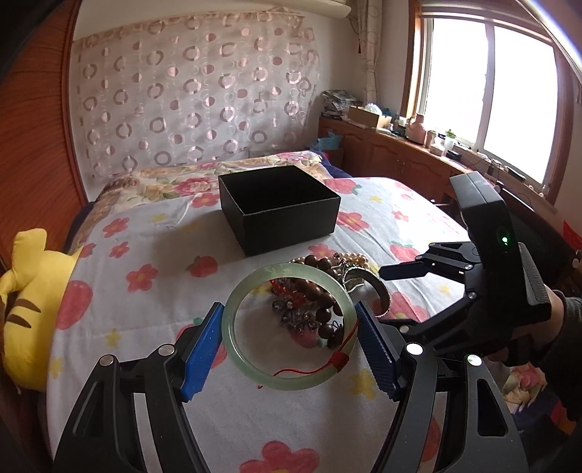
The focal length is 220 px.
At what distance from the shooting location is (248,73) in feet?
4.990

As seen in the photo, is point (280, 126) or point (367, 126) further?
point (280, 126)

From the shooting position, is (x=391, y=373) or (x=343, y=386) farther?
(x=343, y=386)

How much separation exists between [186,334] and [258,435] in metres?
0.103

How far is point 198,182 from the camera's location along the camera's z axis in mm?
1061

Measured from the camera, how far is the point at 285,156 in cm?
138.9

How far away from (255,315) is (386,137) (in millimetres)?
1700

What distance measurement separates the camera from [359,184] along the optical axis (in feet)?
1.514

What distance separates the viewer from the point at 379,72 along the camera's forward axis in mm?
1586

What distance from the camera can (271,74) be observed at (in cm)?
158.5

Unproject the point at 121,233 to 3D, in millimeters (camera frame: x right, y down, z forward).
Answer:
(-264, -22, 277)

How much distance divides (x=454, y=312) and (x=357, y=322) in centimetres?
8.8

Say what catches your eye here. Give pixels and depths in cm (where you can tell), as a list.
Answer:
- yellow plush toy (32,301)
- wooden cabinet (399,159): 138.6 cm
- bed (153,232): 28.4 cm
- pale green jade bangle (240,349)

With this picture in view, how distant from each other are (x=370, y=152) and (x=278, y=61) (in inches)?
47.25

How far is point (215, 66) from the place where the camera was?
1363 mm

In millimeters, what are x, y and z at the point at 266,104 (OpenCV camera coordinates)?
(-225, -1334, 1776)

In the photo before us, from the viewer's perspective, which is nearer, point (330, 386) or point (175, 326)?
point (330, 386)

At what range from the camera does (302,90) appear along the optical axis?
1.782m
